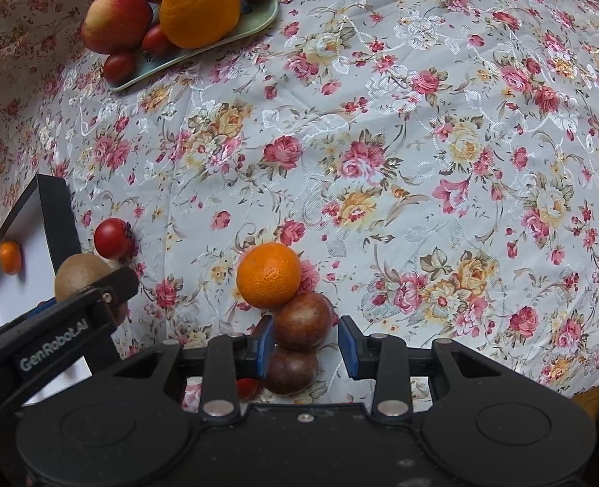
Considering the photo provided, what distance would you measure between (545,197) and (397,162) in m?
0.116

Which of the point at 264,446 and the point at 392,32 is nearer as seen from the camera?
the point at 264,446

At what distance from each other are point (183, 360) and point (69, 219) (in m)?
0.243

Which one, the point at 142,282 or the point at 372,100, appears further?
the point at 142,282

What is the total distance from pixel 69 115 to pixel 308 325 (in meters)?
0.349

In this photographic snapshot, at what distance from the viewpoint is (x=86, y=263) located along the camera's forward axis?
13.9cm

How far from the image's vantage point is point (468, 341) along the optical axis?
0.167 metres

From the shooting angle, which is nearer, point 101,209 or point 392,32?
point 392,32

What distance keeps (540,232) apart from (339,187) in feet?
0.487

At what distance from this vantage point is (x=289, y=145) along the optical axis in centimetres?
18.8

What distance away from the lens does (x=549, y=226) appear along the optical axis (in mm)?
156

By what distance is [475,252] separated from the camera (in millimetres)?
168

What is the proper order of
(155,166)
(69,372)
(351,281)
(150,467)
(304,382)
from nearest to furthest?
(150,467), (304,382), (351,281), (155,166), (69,372)

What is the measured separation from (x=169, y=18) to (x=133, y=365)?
0.228m

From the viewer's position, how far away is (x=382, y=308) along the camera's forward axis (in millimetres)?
180

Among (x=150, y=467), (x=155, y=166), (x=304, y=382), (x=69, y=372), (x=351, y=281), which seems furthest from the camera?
(x=69, y=372)

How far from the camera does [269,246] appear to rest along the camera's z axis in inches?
6.76

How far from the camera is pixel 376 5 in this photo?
0.178 metres

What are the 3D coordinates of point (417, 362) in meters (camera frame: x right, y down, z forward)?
(0.037, 0.038, 0.084)

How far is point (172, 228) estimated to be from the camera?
0.686 feet

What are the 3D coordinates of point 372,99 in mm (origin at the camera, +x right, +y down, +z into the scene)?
(49, -99, 181)

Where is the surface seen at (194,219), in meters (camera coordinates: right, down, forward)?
(-0.076, -0.018, 0.205)

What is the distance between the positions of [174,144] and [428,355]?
220 mm
